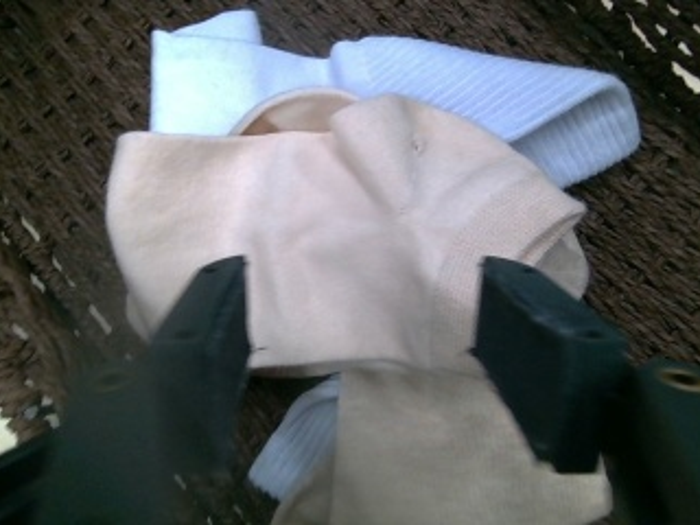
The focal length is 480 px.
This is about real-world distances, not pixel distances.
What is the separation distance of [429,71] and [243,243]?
3.70 inches

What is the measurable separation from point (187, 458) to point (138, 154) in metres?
0.117

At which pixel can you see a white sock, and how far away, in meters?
(469,84), 0.175 meters

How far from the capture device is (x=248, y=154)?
6.50 inches

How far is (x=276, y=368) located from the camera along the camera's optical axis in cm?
16.4

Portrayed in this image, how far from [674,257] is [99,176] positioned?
0.235 meters

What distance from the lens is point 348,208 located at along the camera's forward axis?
0.157 m

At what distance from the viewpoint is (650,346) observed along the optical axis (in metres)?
0.181

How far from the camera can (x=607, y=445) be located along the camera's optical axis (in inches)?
2.98

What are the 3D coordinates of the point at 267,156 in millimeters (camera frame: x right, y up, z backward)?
(-29, 37, -165)

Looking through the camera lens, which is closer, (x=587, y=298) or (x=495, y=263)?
(x=495, y=263)

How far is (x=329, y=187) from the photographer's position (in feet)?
0.528

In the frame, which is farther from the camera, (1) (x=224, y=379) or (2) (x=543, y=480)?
(2) (x=543, y=480)

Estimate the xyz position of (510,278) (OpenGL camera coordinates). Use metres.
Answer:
(0.031, -0.003, -0.094)

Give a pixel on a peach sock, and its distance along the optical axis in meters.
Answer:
[351, 252], 0.157 meters

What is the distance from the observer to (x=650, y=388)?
68mm

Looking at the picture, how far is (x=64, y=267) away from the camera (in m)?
0.192

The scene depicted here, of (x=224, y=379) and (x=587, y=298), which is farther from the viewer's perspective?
(x=587, y=298)

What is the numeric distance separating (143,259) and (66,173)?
0.082m
